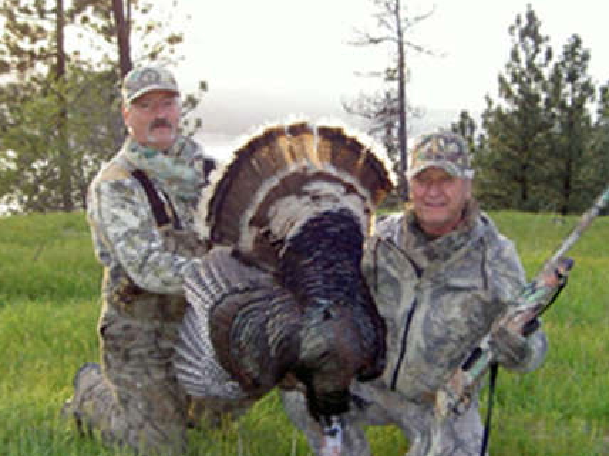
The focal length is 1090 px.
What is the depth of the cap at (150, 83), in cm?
338.0
